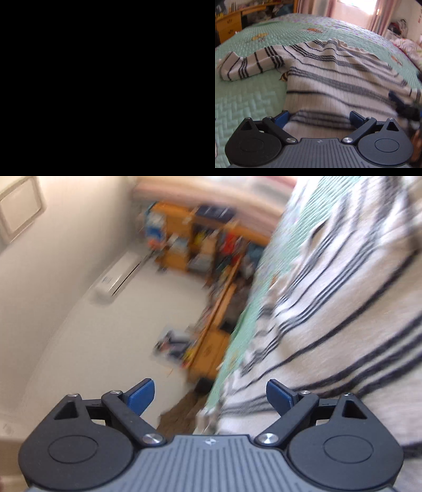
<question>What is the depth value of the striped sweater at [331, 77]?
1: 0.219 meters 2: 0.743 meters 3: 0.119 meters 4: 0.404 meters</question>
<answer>1</answer>
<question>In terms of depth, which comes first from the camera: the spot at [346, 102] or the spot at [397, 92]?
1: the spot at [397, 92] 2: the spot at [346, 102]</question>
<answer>2</answer>
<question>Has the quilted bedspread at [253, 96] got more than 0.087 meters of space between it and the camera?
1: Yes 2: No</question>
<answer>1</answer>
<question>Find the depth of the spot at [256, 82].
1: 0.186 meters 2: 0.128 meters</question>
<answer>1</answer>
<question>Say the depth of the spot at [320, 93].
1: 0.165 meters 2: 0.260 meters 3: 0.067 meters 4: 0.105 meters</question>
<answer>1</answer>
